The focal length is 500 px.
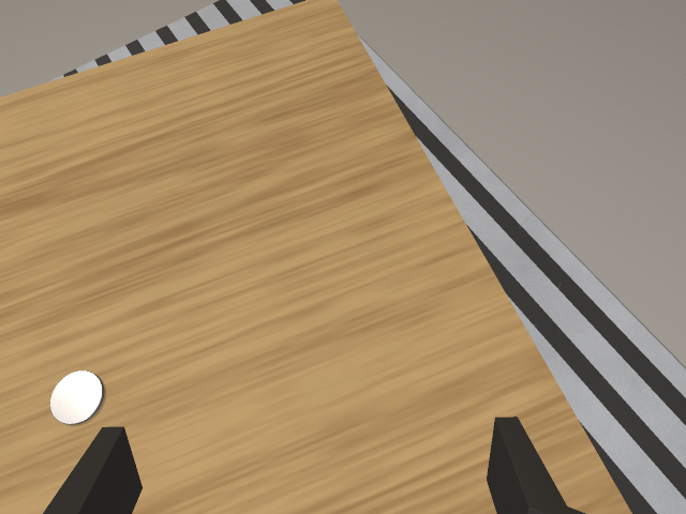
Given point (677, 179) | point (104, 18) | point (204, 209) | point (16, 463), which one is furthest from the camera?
point (104, 18)

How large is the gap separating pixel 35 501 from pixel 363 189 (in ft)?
0.644

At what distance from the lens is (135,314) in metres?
0.231

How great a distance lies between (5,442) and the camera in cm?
21.0

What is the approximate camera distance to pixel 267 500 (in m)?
0.194

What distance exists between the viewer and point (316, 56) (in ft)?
0.967

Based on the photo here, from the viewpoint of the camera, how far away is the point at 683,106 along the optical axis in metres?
1.379

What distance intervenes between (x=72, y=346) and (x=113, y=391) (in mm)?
31

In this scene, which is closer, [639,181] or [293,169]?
[293,169]

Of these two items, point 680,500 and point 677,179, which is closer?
point 680,500

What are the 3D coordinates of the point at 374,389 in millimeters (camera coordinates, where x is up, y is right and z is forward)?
(-56, 13, 210)

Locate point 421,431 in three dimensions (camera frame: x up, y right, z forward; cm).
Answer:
(-7.1, 3.2, 20.2)

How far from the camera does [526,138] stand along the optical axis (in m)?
1.366

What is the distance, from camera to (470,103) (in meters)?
1.431

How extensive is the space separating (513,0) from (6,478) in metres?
1.807

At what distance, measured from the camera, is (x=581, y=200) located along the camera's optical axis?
1273 mm

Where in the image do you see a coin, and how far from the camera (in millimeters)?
(77, 397), 214 millimeters

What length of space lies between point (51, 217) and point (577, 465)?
0.885 ft
